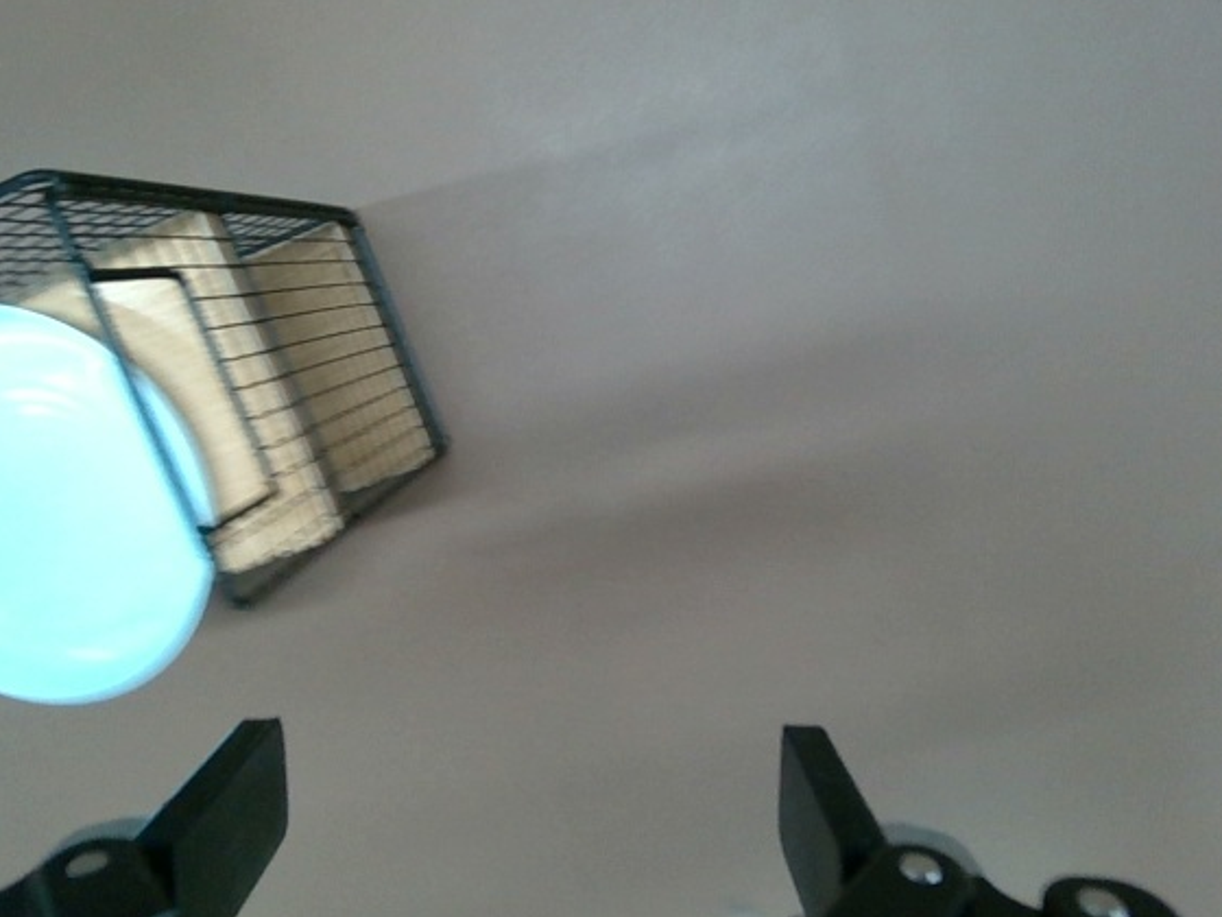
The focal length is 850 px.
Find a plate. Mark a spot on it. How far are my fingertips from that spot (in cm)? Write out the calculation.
Where the fingertips would meet: at (541, 747), depth ≈ 16.4 cm
Plate: at (51, 557), depth ≈ 37.1 cm
Ahead = object depth − fingertip depth = 37.1 − 16.4 = 20.7 cm
Right of the fingertips ≈ -23.1 cm
Down from the fingertips ≈ -0.8 cm
Total distance = √(ahead² + right² + down²) = √(20.7² + (-23.1)² + (-0.8)²) = 31.0 cm
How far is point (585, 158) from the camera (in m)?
0.48
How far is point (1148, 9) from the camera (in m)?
0.43
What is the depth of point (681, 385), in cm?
50.4
